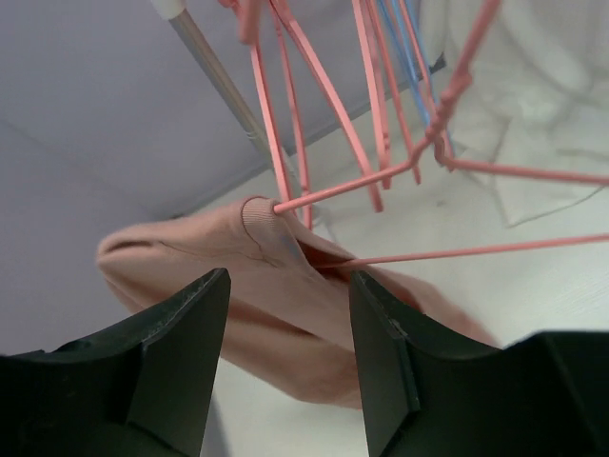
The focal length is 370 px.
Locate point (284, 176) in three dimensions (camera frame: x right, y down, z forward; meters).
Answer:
(-0.014, -0.050, 0.322)

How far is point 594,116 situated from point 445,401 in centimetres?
68.1

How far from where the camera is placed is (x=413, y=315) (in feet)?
0.310

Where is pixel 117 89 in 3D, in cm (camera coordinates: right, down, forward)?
(-28.5, -22.4, 57.2)

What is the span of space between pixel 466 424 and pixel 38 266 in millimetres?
558

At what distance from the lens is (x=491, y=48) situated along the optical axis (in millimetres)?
624

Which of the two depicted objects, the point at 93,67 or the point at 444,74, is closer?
the point at 93,67

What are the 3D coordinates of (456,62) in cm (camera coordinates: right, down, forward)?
(29.0, -32.1, 68.8)

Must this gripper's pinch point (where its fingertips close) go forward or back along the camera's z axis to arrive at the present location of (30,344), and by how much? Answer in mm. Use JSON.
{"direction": "forward", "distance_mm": 265}

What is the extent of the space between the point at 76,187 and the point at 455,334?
0.686 metres

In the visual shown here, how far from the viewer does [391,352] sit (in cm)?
7.9

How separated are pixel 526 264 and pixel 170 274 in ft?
1.672

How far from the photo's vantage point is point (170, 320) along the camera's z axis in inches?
3.63

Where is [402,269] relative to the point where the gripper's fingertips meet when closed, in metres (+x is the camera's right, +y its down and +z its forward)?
(0.168, 0.040, 0.450)

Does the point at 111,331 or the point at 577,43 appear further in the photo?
the point at 577,43

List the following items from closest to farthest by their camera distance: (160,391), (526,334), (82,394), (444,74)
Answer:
(82,394) < (160,391) < (526,334) < (444,74)

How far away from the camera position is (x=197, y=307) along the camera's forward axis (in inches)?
4.29

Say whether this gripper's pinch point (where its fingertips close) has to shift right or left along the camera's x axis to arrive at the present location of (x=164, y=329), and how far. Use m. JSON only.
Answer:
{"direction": "left", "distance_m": 0.026}

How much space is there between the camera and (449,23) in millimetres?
629

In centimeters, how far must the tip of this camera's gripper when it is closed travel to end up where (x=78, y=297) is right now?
47.5

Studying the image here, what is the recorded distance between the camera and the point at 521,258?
21.19 inches

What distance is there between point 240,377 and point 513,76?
70.1 cm

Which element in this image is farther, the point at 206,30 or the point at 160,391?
the point at 206,30

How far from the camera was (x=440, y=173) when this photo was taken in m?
0.639

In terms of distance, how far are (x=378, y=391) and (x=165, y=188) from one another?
2.469ft

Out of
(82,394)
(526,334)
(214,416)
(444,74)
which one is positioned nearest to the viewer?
(82,394)

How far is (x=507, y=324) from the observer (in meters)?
0.511
